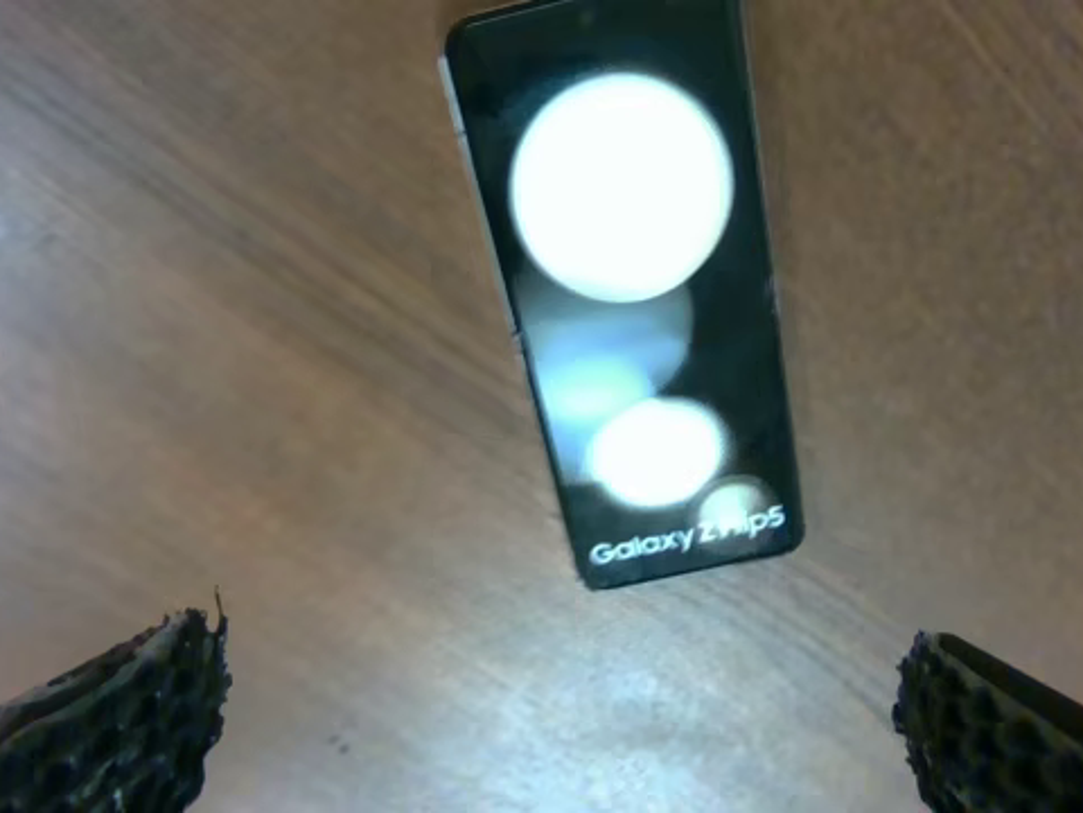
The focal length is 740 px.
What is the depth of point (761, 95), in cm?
18.8
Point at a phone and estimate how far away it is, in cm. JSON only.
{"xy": [599, 86], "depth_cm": 18.0}
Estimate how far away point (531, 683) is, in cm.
25.0
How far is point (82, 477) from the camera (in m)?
0.218
